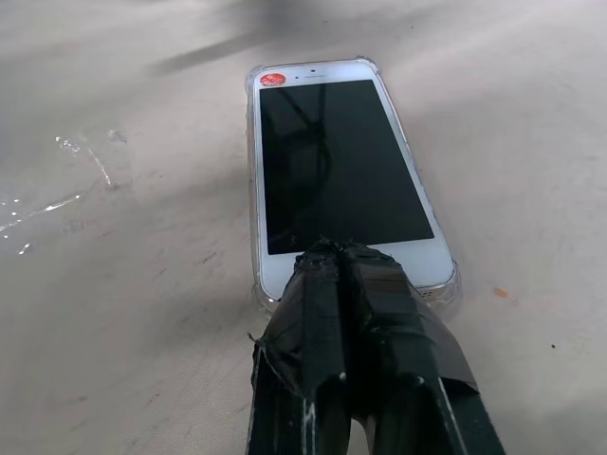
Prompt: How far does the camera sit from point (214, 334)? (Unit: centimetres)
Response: 10.4 cm

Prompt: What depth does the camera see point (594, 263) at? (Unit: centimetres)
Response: 10.8 cm

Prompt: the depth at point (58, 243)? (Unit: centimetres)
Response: 12.7 cm

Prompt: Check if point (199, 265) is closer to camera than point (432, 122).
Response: Yes

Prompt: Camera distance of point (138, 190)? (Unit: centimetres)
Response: 13.7 cm

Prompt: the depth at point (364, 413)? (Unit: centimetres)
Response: 6.3 cm

